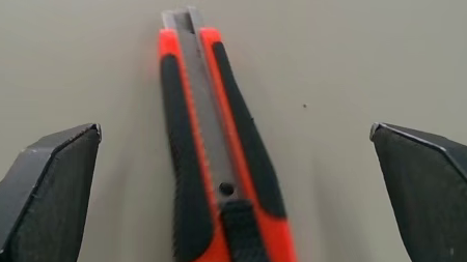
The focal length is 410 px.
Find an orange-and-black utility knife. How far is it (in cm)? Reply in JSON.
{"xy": [236, 258], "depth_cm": 11.7}
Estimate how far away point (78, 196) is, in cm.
8.7
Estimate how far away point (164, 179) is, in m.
0.142
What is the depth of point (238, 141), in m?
0.142
